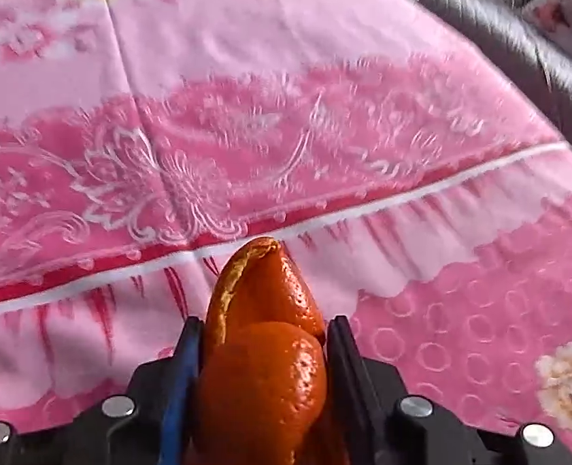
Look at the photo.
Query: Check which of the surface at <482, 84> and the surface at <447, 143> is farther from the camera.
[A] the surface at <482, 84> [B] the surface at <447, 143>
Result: [A] the surface at <482, 84>
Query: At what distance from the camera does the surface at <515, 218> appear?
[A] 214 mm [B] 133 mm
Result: [A] 214 mm
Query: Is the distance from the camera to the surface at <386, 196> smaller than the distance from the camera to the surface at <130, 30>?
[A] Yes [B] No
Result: [A] Yes
